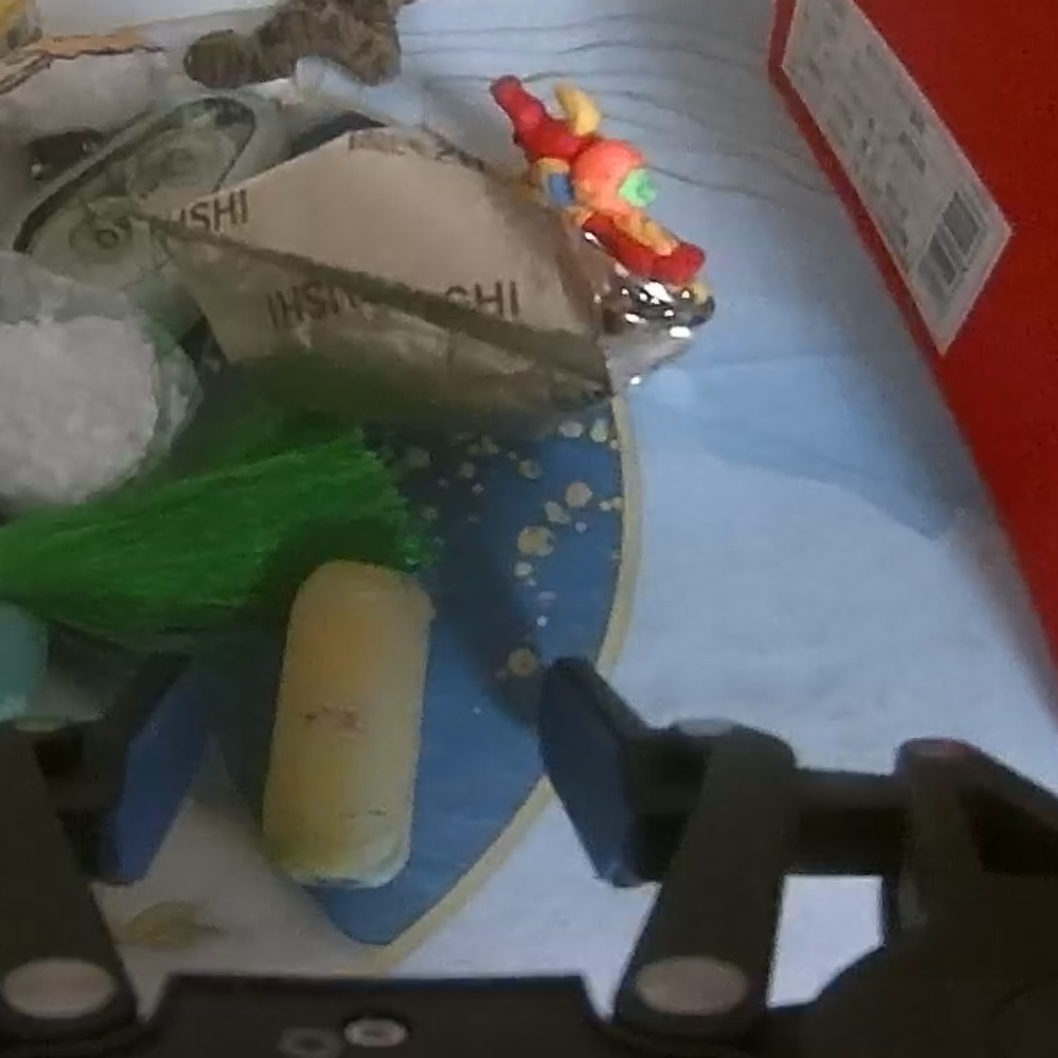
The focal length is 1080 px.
- Is the pale yellow cylinder located at x=346, y=722 small enough across to fit a 0.4 in opening? Return a boolean.
- false
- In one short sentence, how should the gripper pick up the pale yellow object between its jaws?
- Close the jaws gently on its long sides and lift it straight up.
- How far off is the pale yellow cylinder located at x=346, y=722 from whoever took this picture? Tell me briefly.
- Roughly 6.1 in from the viewpoint.
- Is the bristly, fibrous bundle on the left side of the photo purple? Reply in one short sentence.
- No, it is green.
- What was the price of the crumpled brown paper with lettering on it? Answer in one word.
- Unknown
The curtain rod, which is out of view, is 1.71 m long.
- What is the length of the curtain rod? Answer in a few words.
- 1.71 m long
